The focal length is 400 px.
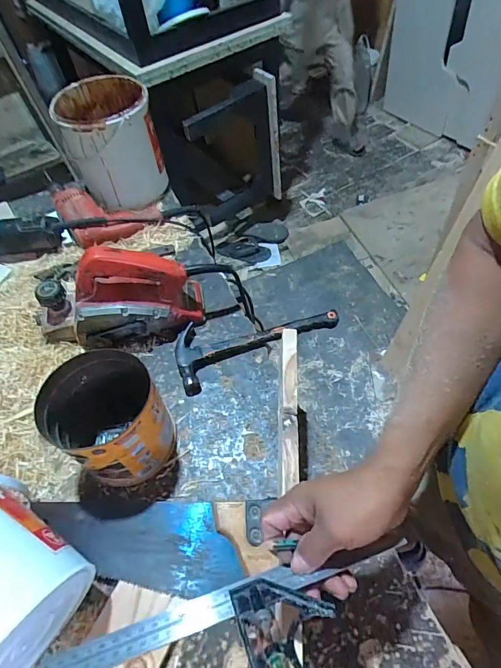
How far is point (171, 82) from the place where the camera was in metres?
1.48

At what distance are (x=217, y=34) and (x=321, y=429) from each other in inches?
53.94

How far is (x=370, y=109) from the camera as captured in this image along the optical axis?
7.205ft

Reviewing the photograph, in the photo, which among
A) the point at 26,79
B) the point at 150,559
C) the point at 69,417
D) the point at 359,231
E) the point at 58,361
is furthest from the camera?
the point at 26,79

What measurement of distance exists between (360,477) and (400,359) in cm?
101.4

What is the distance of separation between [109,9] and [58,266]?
1.36 m

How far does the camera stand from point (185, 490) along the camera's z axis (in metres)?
0.53

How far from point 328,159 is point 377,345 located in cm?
126.3

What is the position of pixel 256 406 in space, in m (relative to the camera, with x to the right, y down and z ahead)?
(0.008, 0.107, 0.597)

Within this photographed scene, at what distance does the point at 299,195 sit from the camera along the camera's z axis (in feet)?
6.80

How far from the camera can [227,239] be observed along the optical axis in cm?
194.8

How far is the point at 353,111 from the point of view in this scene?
2.17 metres

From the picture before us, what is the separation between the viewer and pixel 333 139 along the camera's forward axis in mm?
2391

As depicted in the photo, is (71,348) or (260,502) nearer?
(260,502)

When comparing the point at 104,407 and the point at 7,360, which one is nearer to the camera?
the point at 104,407

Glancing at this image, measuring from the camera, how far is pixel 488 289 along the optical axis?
319 millimetres

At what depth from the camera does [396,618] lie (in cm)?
44.5

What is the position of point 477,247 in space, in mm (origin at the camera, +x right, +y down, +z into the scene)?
(185, -70, 329)

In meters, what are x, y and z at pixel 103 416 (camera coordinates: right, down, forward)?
(-0.211, 0.119, 0.576)

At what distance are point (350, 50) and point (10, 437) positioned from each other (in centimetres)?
222.7

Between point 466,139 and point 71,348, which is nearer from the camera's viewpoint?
point 71,348

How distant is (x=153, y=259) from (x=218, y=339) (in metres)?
0.16

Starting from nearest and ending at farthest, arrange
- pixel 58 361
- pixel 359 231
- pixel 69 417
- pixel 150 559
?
pixel 150 559
pixel 69 417
pixel 58 361
pixel 359 231
